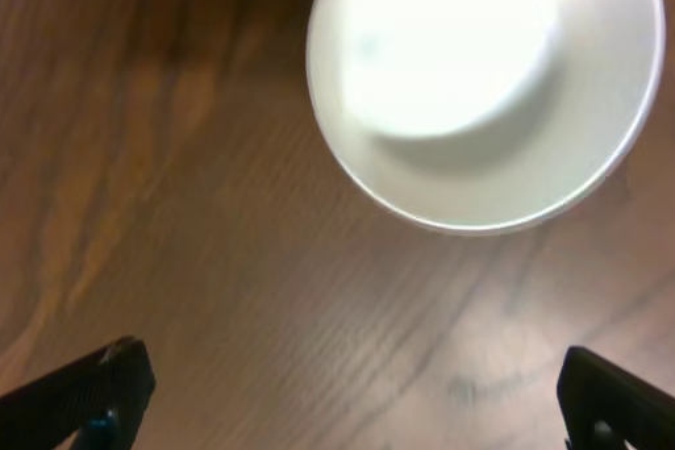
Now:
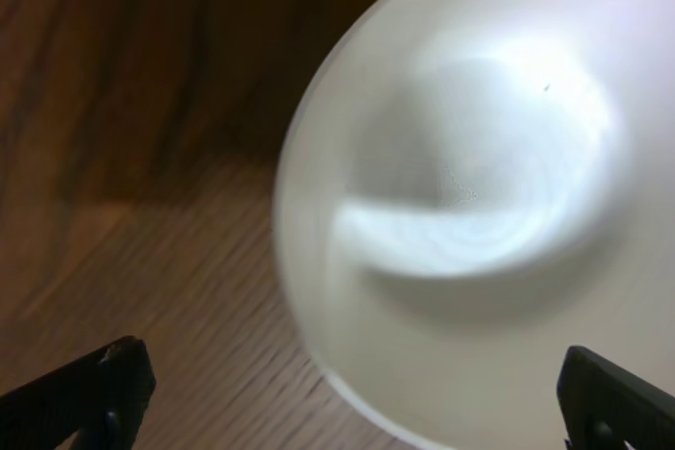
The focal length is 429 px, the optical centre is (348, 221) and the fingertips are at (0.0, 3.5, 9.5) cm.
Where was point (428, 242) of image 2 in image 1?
[423, 110]
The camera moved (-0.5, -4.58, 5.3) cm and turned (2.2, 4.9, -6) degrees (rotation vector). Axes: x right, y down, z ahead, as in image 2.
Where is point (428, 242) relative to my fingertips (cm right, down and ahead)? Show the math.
In image 1: (423, 110)
Lens distortion: small
Without the rotation = (423, 110) rotated by (-2.2, -4.9, 6) degrees = (395, 135)
Parallax in y = 135 - 242 = -107 px
Pixels from centre = 135 - 221 = -86 px
Depth = (focal length * move down - pixels from centre * move ahead) / parallax = (429 * (-4.58) - (-86) * 5.3) / (-107) = (-1964.82 - (-455.8)) / (-107) = -1509.02 / (-107) = 14.1 cm
Right of the camera = (x - centre x) * depth / focal length = (428 - 348) * 14.1 / 429 = 2.6 cm
Down from the camera = (y - centre y) * depth / focal length = (242 - 221) * 14.1 / 429 = 0.7 cm
Offset = (right, down, depth) - fingertips = (2.6, 0.7, 14.1) - (0.0, 3.5, 9.5) = (2.6, -2.8, 4.6) cm
Would closing now pinch that exact spot? no
